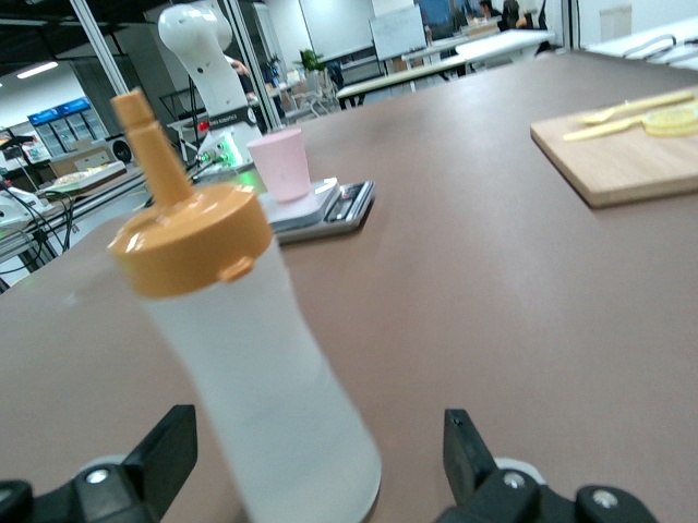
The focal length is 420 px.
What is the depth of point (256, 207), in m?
0.143
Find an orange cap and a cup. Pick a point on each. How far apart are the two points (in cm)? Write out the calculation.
Orange cap: pixel (200, 239), depth: about 12.4 cm
Cup: pixel (277, 153), depth: about 53.9 cm
Difference in the image plane: about 14.3 cm
Depth difference = 53.9 - 12.4 = 41.5 cm
Distance = sqrt(difference in the image plane^2 + depth difference^2) = sqrt(14.3^2 + 41.5^2) = 43.9 cm
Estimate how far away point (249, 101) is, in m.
1.179
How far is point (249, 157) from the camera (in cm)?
115.0
